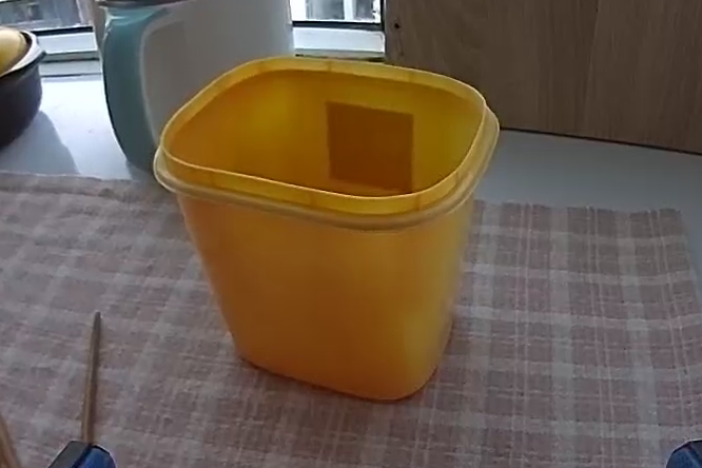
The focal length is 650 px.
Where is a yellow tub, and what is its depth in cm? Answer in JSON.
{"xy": [354, 201], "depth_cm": 23.9}
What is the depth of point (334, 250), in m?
0.26
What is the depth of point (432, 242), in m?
0.26
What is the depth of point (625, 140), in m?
0.54
